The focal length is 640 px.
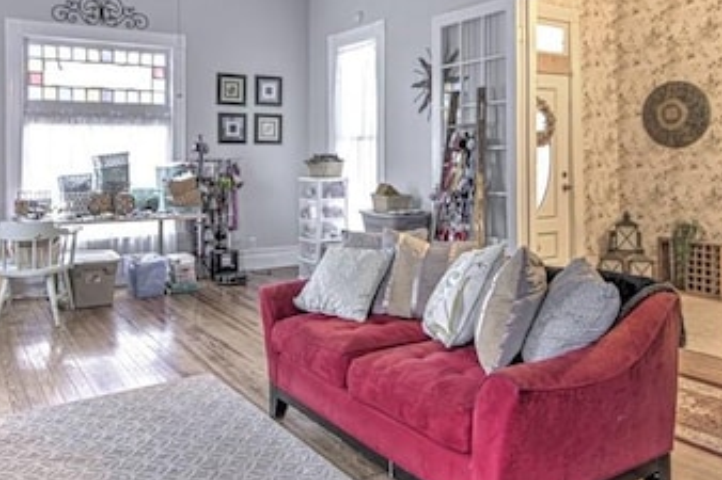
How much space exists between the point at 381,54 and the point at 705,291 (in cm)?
371

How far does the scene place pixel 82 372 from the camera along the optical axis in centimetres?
386

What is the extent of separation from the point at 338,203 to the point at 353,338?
12.5 feet

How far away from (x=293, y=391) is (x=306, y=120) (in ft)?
15.6

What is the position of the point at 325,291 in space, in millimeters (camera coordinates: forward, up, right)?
(3215, -244, -184)

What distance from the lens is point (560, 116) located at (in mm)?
6202

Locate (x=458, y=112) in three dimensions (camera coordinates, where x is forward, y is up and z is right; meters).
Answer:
(5.26, 1.06, 0.78)

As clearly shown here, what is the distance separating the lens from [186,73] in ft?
21.0

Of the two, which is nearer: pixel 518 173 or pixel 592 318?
pixel 592 318

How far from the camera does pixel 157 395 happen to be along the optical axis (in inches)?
138

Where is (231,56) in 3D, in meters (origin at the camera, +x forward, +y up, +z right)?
(6.70, 2.00, -1.41)

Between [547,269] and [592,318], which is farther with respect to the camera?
[547,269]

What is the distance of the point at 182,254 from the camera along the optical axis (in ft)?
20.6

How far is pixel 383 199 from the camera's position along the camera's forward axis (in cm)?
567

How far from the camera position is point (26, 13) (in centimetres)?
547

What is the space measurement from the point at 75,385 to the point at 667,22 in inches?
240

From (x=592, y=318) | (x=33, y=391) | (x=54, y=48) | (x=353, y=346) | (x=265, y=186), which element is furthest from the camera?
(x=265, y=186)

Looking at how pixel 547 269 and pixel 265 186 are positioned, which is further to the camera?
pixel 265 186

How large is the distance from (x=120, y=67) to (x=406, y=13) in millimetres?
2843

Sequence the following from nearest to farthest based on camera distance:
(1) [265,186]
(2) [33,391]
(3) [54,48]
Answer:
1. (2) [33,391]
2. (3) [54,48]
3. (1) [265,186]

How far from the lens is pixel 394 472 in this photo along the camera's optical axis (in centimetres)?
251

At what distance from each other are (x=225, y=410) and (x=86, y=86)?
13.0 feet

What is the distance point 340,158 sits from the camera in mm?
6612
